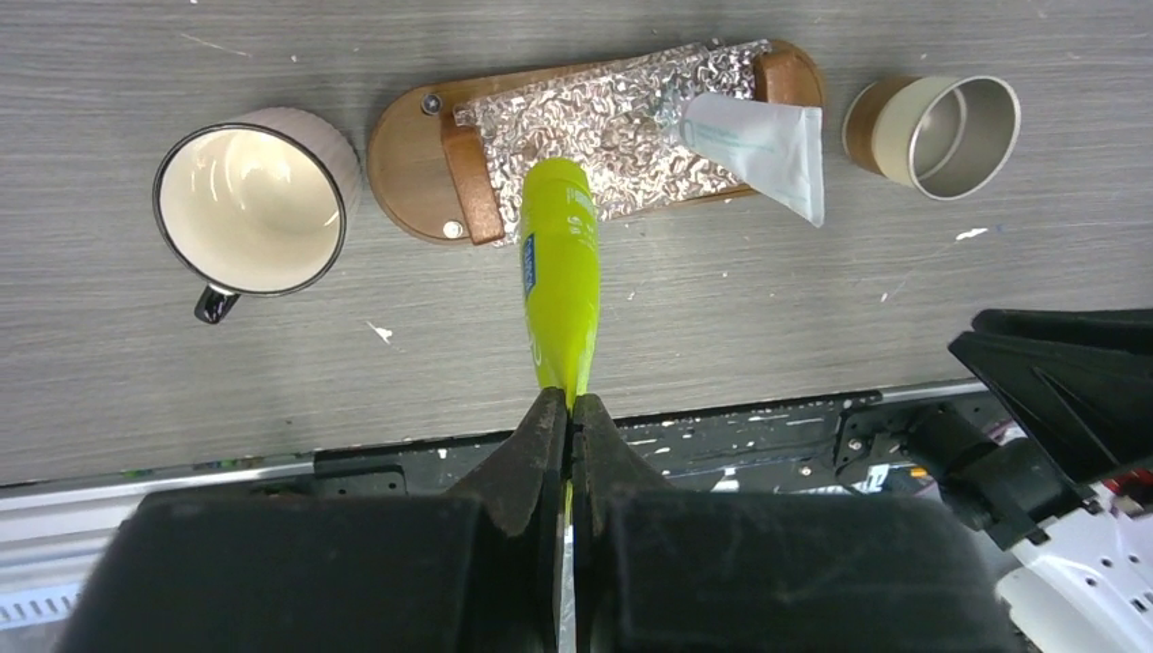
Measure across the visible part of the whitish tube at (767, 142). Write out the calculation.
True span ≈ 4.0 cm
Edge pixels: (744, 182), (790, 104)
Span in pixels = √((790 - 744)² + (182 - 104)²) = 91 px
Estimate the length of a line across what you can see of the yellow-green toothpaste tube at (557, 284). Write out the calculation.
True span ≈ 2.1 cm
Edge pixels: (523, 287), (599, 281)
Span in pixels = √((599 - 523)² + (287 - 281)²) = 76 px
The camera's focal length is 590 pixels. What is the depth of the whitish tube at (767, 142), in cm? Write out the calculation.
Depth = focal length × true span / span in pixels = 590 × 4.0 / 91 = 25.9 cm
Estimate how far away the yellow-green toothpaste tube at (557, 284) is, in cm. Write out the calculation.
Depth = focal length × true span / span in pixels = 590 × 2.1 / 76 = 16.3 cm
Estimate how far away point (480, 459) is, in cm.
50.8
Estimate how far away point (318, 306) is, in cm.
42.1
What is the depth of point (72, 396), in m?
0.415
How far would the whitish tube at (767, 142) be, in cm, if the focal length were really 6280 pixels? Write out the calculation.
Depth = focal length × true span / span in pixels = 6280 × 4.0 / 91 = 276.0 cm
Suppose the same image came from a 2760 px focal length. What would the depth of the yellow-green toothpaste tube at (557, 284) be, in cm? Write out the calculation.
Depth = focal length × true span / span in pixels = 2760 × 2.1 / 76 = 76.3 cm
